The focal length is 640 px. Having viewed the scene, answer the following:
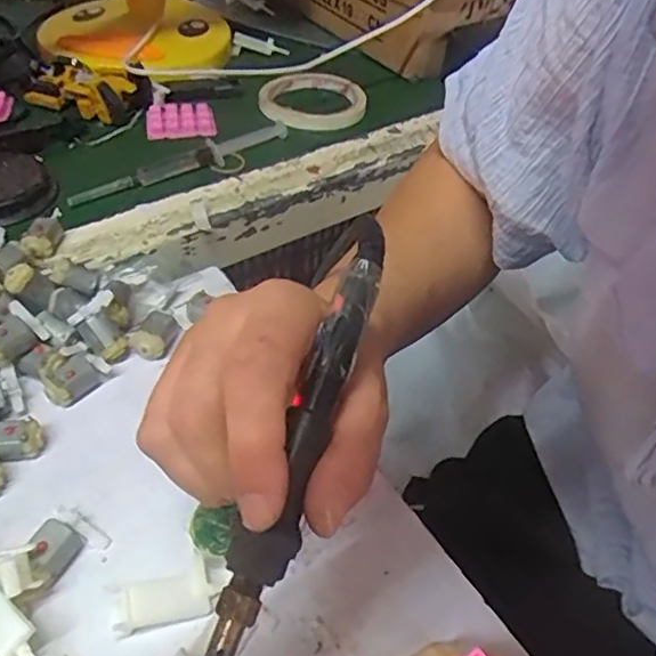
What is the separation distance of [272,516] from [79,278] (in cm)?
26.2

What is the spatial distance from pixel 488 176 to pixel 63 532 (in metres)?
0.279

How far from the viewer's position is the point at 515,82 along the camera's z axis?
1.082 feet

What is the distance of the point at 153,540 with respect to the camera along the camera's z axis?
30.6 centimetres

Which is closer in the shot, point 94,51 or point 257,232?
point 257,232

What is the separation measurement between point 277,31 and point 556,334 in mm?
451

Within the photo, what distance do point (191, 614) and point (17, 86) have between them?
559 mm

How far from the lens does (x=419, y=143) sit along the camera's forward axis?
1.815 feet

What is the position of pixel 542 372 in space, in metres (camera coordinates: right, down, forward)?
(0.243, 0.050, 0.738)

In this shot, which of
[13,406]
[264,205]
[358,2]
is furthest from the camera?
[358,2]

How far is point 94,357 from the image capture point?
1.220 feet

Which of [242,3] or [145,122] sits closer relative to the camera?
[145,122]

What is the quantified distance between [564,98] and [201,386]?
223mm

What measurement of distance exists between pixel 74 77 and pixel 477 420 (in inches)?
23.96

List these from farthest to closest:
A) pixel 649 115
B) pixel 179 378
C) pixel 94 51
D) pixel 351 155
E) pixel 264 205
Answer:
pixel 94 51, pixel 351 155, pixel 264 205, pixel 649 115, pixel 179 378

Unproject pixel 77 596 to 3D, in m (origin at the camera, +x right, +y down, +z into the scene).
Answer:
(-0.113, 0.120, 0.285)

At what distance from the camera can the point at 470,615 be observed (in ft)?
0.961

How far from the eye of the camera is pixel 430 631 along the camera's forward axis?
28.8cm

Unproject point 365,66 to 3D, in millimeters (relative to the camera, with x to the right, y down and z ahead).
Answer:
(39, -271, 662)

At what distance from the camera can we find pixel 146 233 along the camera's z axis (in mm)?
440

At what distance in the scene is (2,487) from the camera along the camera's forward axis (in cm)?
31.6

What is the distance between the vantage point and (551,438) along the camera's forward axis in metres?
0.417

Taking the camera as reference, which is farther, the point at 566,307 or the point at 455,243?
the point at 566,307
